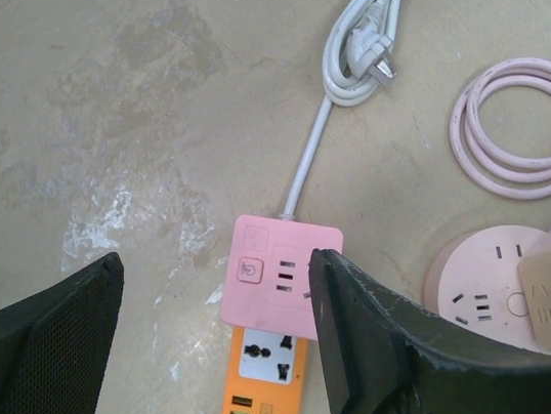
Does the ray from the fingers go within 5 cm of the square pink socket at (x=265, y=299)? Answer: nope
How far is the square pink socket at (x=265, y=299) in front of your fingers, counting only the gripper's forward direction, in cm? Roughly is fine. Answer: 3 cm
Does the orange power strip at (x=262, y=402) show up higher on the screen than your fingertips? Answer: nope
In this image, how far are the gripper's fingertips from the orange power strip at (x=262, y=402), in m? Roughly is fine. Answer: 0.17 m
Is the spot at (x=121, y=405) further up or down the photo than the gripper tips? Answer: down
